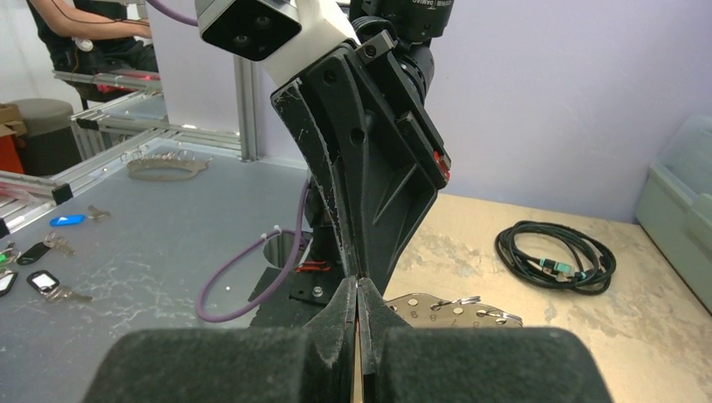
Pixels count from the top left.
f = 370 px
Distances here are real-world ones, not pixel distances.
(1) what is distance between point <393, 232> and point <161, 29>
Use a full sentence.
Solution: The segment joining point <393, 232> and point <161, 29> has a length of 84.8 cm.
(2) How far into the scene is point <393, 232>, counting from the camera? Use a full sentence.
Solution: In camera coordinates, point <393, 232> has a depth of 20.0 cm.
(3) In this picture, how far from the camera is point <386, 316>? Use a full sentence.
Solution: Measured from the camera, point <386, 316> is 9.5 cm away.
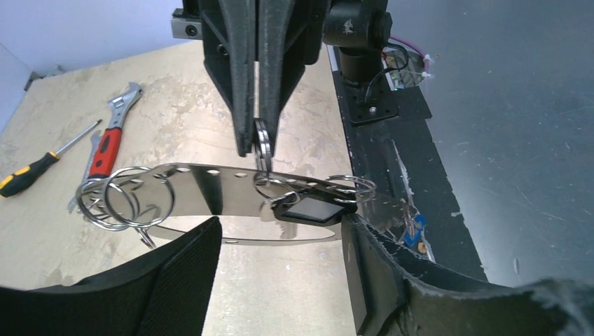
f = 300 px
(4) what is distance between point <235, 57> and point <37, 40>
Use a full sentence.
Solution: The segment joining point <235, 57> and point <37, 40> has a length of 87.7 cm.
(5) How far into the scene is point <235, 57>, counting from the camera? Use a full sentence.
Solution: In camera coordinates, point <235, 57> has a depth of 10.1 cm.
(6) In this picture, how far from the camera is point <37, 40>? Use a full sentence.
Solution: Measured from the camera, point <37, 40> is 69.2 cm away.
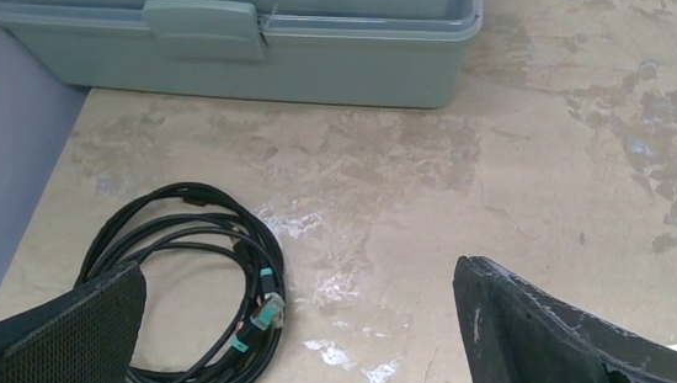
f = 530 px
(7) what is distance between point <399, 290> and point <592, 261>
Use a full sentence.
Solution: The segment joining point <399, 290> and point <592, 261> has a length of 15.2 cm.
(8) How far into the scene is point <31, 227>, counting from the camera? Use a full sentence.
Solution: In camera coordinates, point <31, 227> has a depth of 46.6 cm.
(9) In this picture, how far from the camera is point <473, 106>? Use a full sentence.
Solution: Measured from the camera, point <473, 106> is 49.4 cm away.
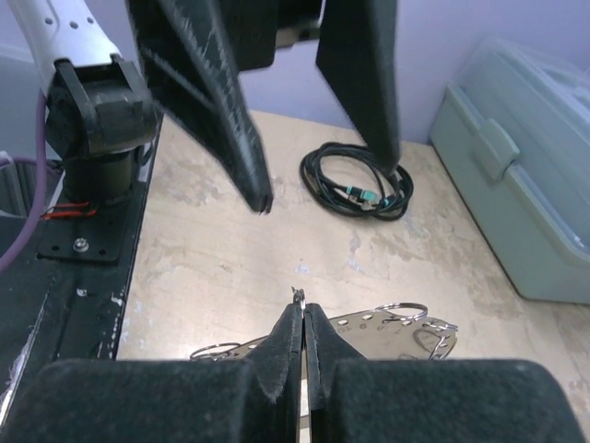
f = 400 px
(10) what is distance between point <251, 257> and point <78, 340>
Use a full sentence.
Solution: The segment joining point <251, 257> and point <78, 340> has a length of 18.5 cm.
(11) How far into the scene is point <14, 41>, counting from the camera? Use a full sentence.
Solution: In camera coordinates, point <14, 41> has a depth of 58.9 cm.
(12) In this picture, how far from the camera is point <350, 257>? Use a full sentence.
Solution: Measured from the camera, point <350, 257> is 50.0 cm away.
